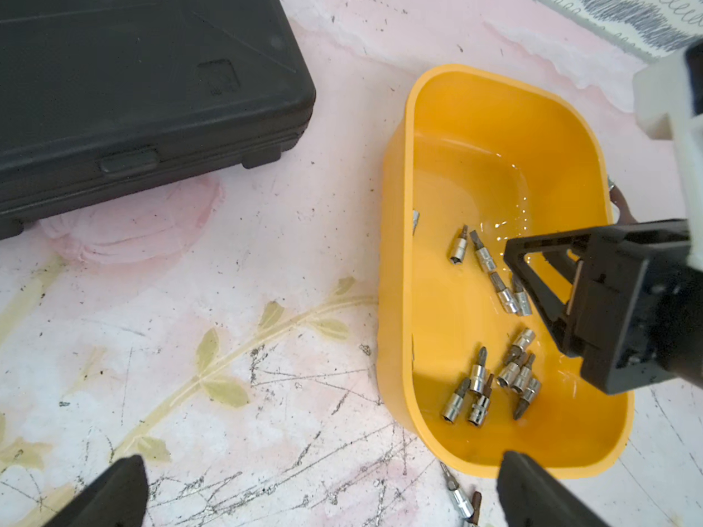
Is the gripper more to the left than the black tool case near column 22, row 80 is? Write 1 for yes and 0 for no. 0
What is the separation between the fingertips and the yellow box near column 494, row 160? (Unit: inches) 12.2 inches, roughly.
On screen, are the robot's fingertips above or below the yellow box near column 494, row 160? The robot's fingertips appear below the yellow box near column 494, row 160 in the picture.
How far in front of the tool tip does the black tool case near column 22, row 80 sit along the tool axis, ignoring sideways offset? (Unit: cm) About 13.5 centimeters along the axis.
